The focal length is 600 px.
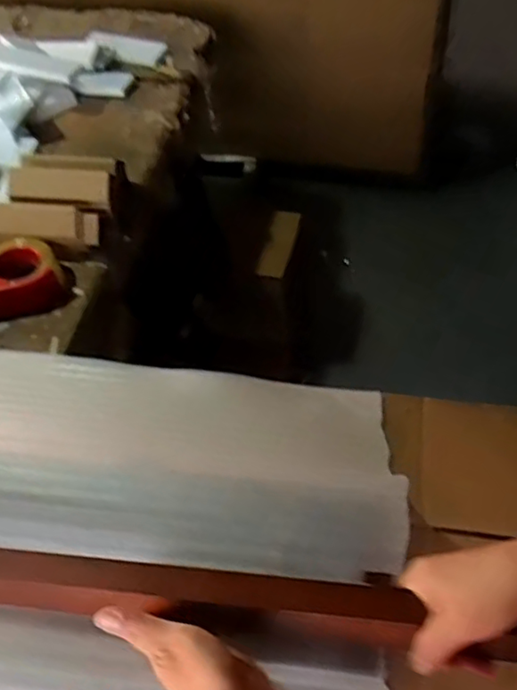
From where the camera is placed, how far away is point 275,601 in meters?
0.407

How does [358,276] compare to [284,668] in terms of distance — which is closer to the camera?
[284,668]

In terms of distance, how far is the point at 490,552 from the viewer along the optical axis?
15.42 inches

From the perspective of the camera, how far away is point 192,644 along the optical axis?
371 millimetres

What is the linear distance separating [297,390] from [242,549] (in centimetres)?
31.2

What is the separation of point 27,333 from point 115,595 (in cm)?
61.2

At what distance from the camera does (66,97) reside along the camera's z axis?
4.139ft

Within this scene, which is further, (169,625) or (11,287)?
(11,287)

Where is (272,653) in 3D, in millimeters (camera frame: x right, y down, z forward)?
(11, 239, 439)

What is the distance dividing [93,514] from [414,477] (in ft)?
1.311

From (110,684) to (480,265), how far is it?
170.1 cm

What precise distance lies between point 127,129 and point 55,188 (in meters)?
0.266

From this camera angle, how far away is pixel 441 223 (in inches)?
75.48

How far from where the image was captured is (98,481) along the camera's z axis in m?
0.534

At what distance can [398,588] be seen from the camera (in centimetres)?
41.3

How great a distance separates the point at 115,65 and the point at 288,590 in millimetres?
1217

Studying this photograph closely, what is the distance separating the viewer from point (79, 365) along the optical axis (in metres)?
0.819

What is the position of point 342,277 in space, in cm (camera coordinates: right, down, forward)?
(26.6, -19.9, 186.0)

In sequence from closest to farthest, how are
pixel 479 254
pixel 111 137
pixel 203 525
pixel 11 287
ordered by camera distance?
pixel 203 525 → pixel 11 287 → pixel 111 137 → pixel 479 254

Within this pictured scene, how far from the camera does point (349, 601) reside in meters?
0.405

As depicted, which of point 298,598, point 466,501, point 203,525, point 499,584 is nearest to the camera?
point 499,584

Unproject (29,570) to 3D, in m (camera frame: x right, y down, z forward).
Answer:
(-0.172, 0.173, 0.451)

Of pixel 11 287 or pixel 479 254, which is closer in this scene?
pixel 11 287
